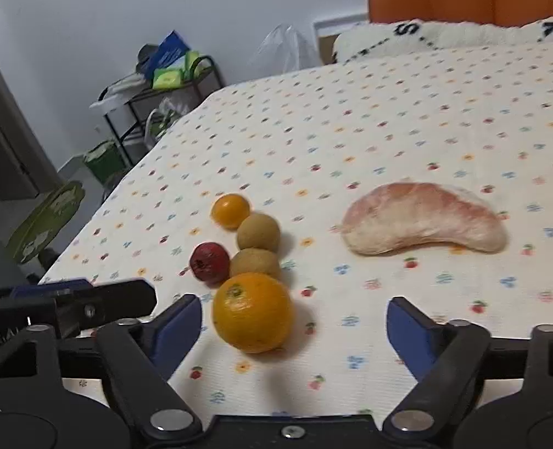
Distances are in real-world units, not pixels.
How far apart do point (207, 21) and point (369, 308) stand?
5.942 ft

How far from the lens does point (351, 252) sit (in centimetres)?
22.4

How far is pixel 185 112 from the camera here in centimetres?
174.9

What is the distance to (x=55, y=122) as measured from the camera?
2.402 meters

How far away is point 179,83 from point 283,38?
0.533m

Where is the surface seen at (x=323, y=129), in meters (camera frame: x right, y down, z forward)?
(0.041, -0.082, 0.346)

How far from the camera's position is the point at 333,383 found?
6.62 inches

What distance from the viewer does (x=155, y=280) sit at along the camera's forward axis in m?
0.261

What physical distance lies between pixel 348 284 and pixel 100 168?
204.0cm

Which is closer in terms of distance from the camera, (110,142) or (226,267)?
(226,267)

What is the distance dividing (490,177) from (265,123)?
0.751ft

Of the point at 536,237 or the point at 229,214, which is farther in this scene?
the point at 229,214

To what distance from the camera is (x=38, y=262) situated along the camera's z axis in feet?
6.043

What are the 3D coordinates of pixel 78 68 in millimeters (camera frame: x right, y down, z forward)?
(-1166, -889, 2065)

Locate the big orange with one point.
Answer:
(253,312)

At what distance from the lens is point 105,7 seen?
175.1 cm

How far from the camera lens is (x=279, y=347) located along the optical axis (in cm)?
19.3

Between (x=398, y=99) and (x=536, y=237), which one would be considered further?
(x=398, y=99)
